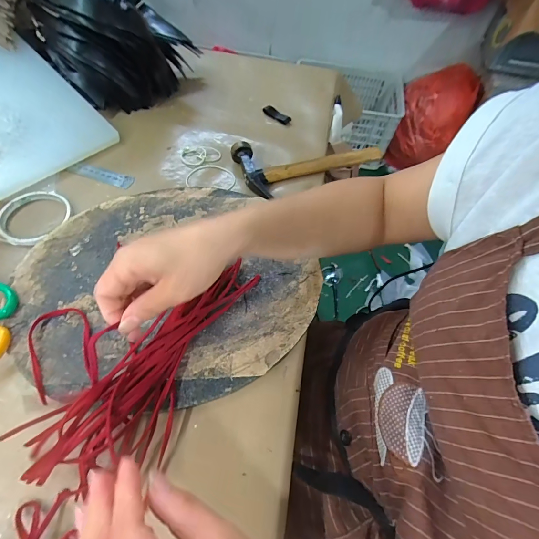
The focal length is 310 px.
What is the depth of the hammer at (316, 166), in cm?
50.7
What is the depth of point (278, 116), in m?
0.58
